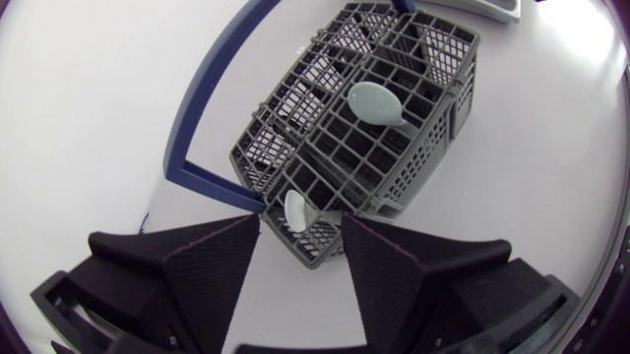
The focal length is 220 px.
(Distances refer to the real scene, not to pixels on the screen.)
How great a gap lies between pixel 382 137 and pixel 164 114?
0.629 m

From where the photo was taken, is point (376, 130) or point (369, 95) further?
point (376, 130)

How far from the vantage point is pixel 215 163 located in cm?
45.2

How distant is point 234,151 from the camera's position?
217 millimetres

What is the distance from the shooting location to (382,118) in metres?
0.117

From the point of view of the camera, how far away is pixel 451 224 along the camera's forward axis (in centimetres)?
18.8

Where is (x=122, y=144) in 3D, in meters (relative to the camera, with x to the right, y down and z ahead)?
(-0.541, -0.048, 0.495)

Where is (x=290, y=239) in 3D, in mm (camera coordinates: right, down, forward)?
(-11, 57, 154)

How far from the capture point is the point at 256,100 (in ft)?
1.421

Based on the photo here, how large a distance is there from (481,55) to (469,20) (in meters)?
0.078

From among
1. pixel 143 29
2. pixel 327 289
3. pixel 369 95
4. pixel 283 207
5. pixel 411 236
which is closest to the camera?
pixel 411 236

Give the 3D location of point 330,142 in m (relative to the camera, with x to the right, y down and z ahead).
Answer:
(0.018, -0.013, 0.162)

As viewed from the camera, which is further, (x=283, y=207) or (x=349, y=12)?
(x=349, y=12)

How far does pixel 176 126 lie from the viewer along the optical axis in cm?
9.7

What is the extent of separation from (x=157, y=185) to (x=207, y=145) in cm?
32.9

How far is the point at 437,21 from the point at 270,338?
43.4 cm

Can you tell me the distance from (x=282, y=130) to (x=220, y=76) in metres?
0.107

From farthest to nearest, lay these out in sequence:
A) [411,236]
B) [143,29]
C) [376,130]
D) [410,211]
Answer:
1. [143,29]
2. [410,211]
3. [376,130]
4. [411,236]

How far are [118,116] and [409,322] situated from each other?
70.2 cm

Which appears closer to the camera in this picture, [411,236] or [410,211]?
[411,236]

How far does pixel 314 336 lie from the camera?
224 mm

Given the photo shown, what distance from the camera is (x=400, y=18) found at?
0.492 feet

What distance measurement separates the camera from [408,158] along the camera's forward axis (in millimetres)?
128
